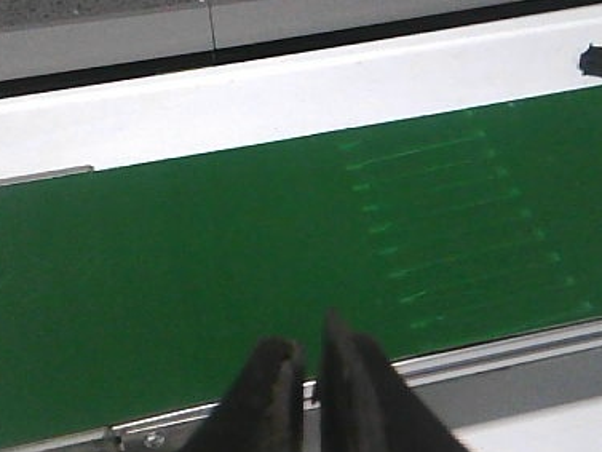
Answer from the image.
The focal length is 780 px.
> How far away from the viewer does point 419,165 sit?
412 millimetres
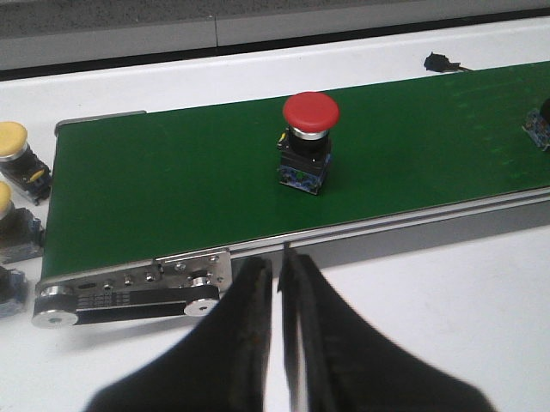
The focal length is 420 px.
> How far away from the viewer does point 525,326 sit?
345 millimetres
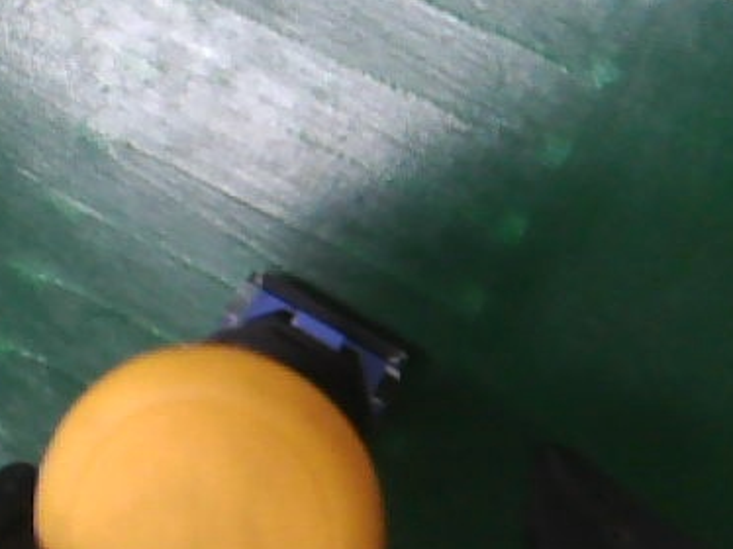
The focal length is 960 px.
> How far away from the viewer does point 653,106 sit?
168 millimetres
